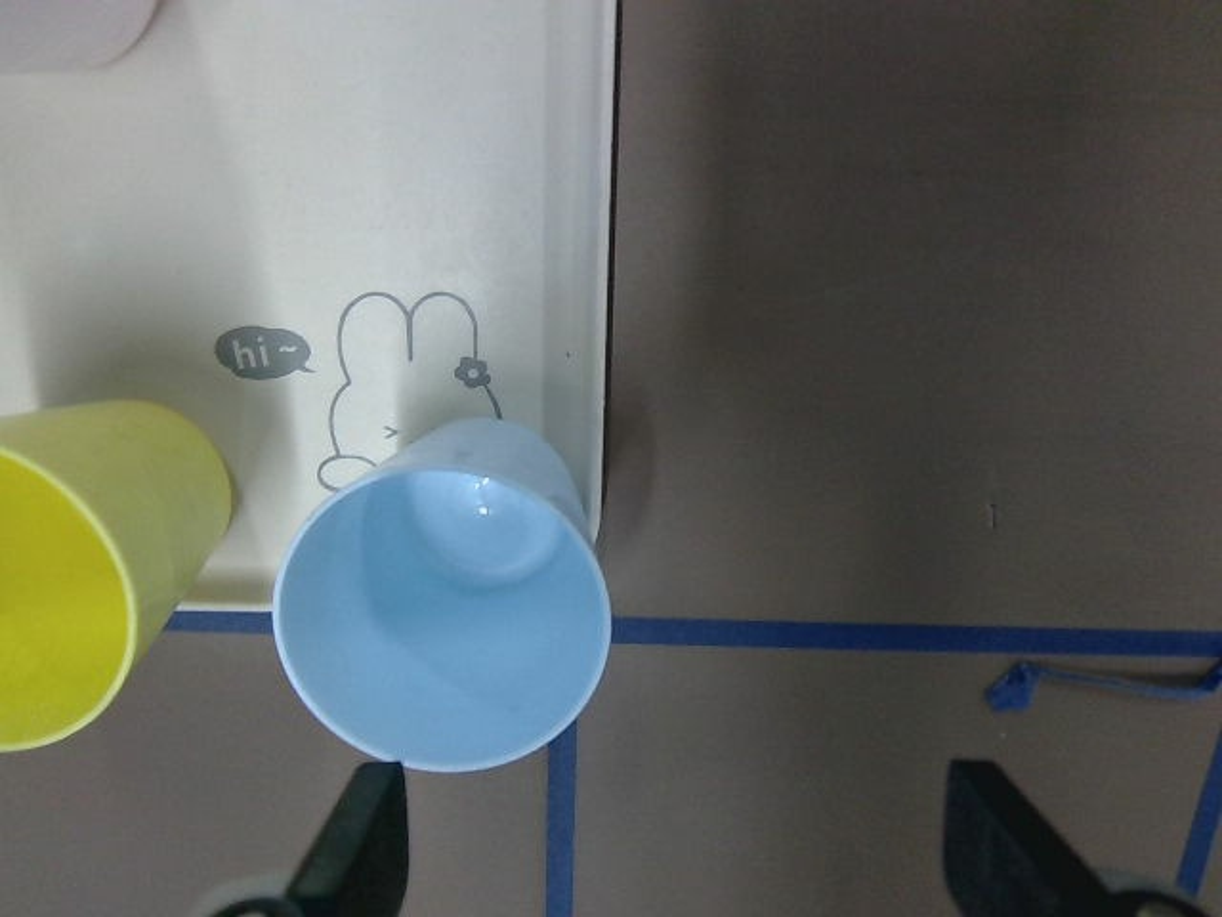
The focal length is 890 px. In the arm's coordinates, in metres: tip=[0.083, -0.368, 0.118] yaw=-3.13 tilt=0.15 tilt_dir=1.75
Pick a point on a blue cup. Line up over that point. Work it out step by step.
Blue cup: pixel (443, 610)
Going straight down, the gripper lands at: (645, 537)
Offset right in the image ≈ -0.061 m
Offset up in the image ≈ -0.011 m
Image right, in the arm's axes = (cos(yaw), sin(yaw)) = (cos(-3.13), sin(-3.13)) = (-1.000, -0.012)
Image up, in the arm's axes = (-sin(yaw), cos(yaw)) = (0.012, -1.000)
Move = offset right * image right + offset up * image up = -0.061 * (-1.000, -0.012) + (-0.011) * (0.012, -1.000) = (0.061, 0.012) m
Target = tip + move = (0.083, -0.368) + (0.061, 0.012) = (0.144, -0.356) m
Distance to move = sqrt(0.061^2 + 0.012^2) = 0.062 m
Lined up before moving (within 0.02 m)? 0.062 >= 0.02, so no
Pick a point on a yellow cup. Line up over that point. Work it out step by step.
Yellow cup: pixel (84, 572)
Going straight down, the gripper lands at: (645, 537)
Offset right in the image ≈ -0.163 m
Offset up in the image ≈ 0.006 m, after correcting for the viewing angle (in raw pixels, the point is below the landing spot)
Image right, in the arm's axes = (cos(yaw), sin(yaw)) = (cos(-3.13), sin(-3.13)) = (-1.000, -0.012)
Image up, in the arm's axes = (-sin(yaw), cos(yaw)) = (0.012, -1.000)
Move = offset right * image right + offset up * image up = -0.163 * (-1.000, -0.012) + 0.006 * (0.012, -1.000) = (0.163, -0.004) m
Target = tip + move = (0.083, -0.368) + (0.163, -0.004) = (0.246, -0.372) m
Distance to move = sqrt(0.163^2 + (-0.004)^2) = 0.163 m
Lined up before moving (within 0.02 m)? 0.163 >= 0.02, so no
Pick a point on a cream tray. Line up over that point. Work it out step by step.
Cream tray: pixel (478, 191)
Going straight down, the gripper lands at: (645, 537)
Offset right in the image ≈ -0.047 m
Offset up in the image ≈ 0.109 m
Image right, in the arm's axes = (cos(yaw), sin(yaw)) = (cos(-3.13), sin(-3.13)) = (-1.000, -0.012)
Image up, in the arm's axes = (-sin(yaw), cos(yaw)) = (0.012, -1.000)
Move = offset right * image right + offset up * image up = -0.047 * (-1.000, -0.012) + 0.109 * (0.012, -1.000) = (0.048, -0.108) m
Target = tip + move = (0.083, -0.368) + (0.048, -0.108) = (0.131, -0.476) m
Distance to move = sqrt(0.048^2 + (-0.108)^2) = 0.118 m
Lined up before moving (within 0.02 m)? 0.118 >= 0.02, so no
